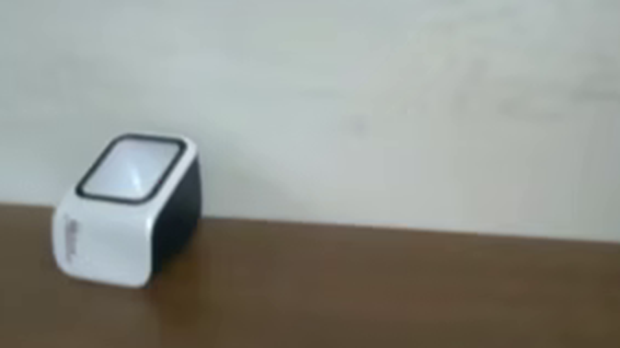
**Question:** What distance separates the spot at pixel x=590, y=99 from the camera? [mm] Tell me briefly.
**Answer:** Estimated at 584 mm.

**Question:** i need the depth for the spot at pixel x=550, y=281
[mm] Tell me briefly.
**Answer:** Approximately 562 mm.

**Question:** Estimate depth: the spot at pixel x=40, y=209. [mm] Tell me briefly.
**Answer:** 716 mm or so.

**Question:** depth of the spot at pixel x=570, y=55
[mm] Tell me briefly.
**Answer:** Close to 574 mm.

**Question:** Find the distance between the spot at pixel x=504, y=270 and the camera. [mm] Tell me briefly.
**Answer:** Somewhere near 583 mm.

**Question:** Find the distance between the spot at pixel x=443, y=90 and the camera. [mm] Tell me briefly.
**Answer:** 604 mm.

